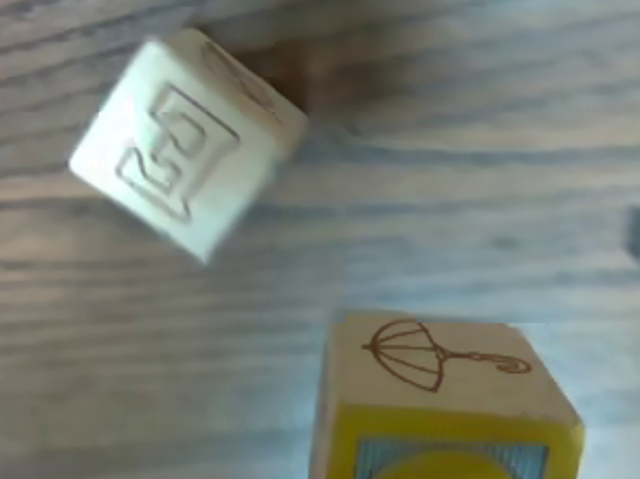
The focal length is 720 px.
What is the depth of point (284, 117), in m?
0.139
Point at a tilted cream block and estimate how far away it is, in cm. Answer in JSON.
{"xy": [185, 146], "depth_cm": 12.6}
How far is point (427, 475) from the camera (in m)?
0.084
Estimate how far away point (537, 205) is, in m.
0.164
